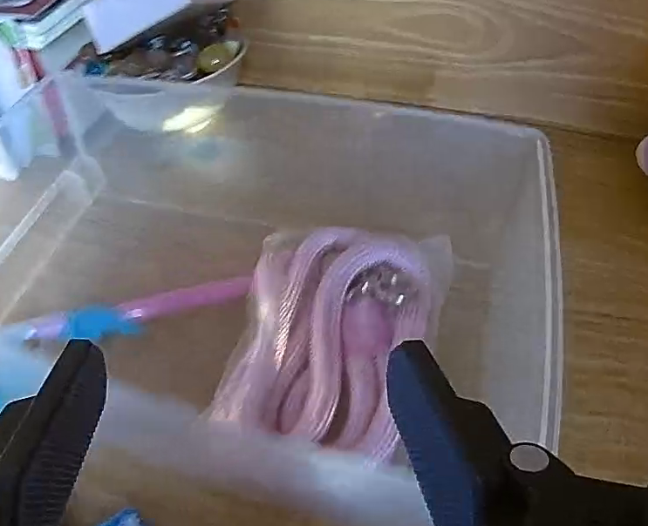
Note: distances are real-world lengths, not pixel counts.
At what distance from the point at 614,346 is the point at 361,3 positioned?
0.252m

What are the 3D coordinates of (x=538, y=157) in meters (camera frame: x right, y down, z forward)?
(0.089, -0.041, 0.207)

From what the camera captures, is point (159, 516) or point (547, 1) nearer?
point (159, 516)

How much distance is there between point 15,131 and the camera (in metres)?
0.235

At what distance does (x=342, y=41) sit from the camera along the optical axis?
1.117ft

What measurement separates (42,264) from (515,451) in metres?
0.261

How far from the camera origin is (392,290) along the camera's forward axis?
22.3 cm

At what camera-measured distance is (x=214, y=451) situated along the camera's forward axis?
0.495 feet

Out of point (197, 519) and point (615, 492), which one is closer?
point (615, 492)

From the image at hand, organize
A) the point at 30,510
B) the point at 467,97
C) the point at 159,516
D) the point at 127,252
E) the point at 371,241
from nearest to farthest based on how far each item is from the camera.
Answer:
the point at 30,510
the point at 159,516
the point at 371,241
the point at 127,252
the point at 467,97

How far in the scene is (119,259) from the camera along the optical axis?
0.882ft

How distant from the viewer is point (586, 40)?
11.62 inches

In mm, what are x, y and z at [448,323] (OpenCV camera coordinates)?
(58, 28, 243)

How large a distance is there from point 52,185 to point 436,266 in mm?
212

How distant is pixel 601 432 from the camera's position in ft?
0.668

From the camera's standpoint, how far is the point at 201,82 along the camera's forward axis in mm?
292

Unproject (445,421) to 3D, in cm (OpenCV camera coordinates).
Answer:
(2.2, 2.9, 9.4)

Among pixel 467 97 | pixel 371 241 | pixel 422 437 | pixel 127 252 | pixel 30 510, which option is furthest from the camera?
pixel 467 97

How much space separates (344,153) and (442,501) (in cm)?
18.9

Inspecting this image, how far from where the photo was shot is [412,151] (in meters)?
0.238

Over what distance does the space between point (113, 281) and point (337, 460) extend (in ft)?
0.574

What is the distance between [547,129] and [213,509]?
1.026ft
